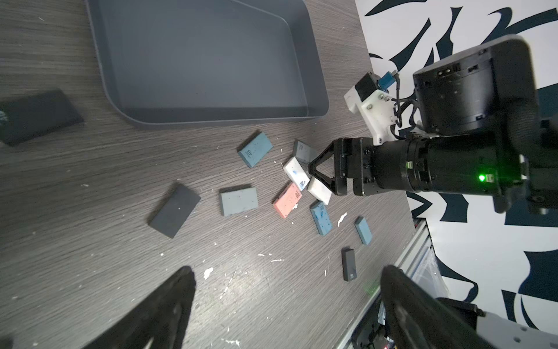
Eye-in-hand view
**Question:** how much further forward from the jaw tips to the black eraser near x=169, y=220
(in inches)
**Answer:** 3.3

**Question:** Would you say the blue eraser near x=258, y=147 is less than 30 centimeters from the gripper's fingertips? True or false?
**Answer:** True

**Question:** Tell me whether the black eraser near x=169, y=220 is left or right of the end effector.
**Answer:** left

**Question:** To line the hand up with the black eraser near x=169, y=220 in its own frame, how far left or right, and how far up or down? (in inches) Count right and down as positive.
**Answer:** (-4.3, 1.5)

